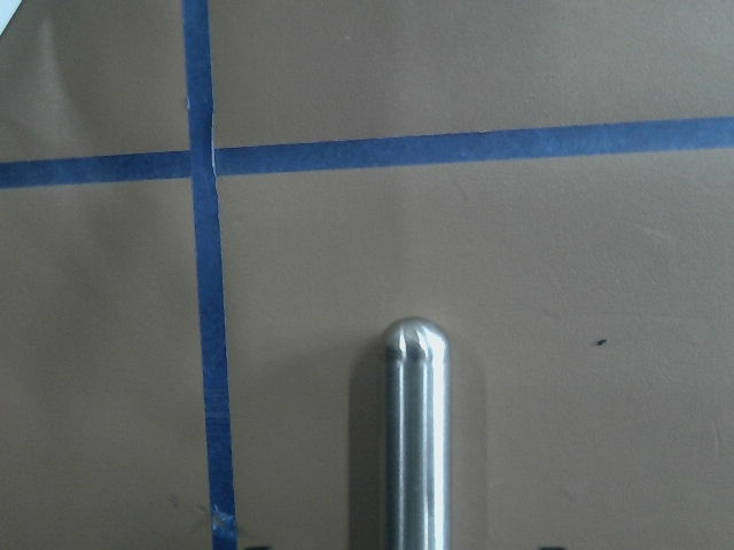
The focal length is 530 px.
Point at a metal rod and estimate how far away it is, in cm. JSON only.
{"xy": [416, 346], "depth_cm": 18.2}
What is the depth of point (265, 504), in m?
0.198
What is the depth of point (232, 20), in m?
0.187
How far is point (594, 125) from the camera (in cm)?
17.4
